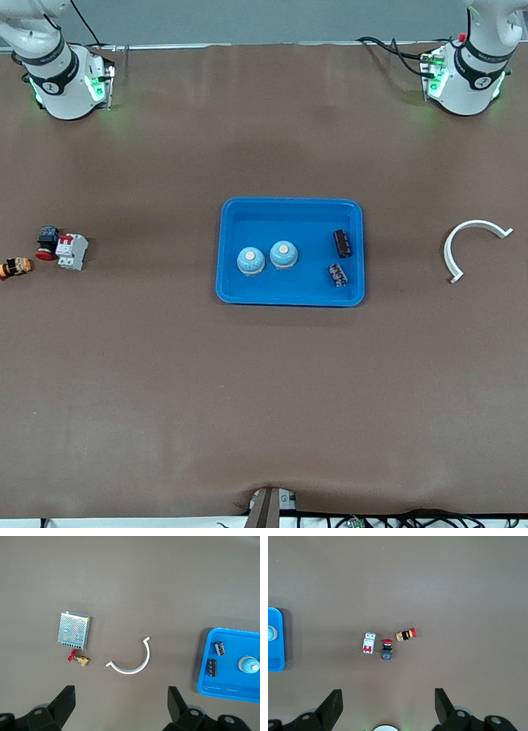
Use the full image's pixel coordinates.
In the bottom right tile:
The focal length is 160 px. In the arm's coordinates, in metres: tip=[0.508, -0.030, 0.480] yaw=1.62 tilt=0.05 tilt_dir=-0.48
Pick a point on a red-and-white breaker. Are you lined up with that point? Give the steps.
Red-and-white breaker: pixel (369, 643)
Spot straight below the gripper: (398, 629)
Offset right in the image ≈ -0.104 m
Offset up in the image ≈ -0.041 m
Image right, in the arm's axes = (cos(yaw), sin(yaw)) = (cos(1.62), sin(1.62)) = (-0.049, 0.999)
Image up, in the arm's axes = (-sin(yaw), cos(yaw)) = (-0.999, -0.049)
Move = offset right × image right + offset up × image up = -0.104 × (-0.049, 0.999) + (-0.041) × (-0.999, -0.049) = (0.046, -0.102) m
Goal = tip + move = (0.508, -0.030) + (0.046, -0.102) = (0.554, -0.132) m
Distance to move = √(0.046² + (-0.102)²) = 0.112 m
Lined up (within 0.02 m)? 0.112 ≥ 0.02, so no
